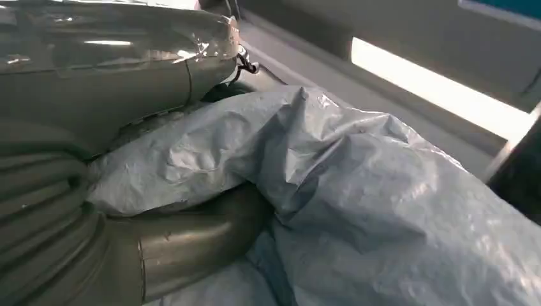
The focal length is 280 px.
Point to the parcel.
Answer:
(357, 192)

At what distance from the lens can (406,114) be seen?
6.841 feet
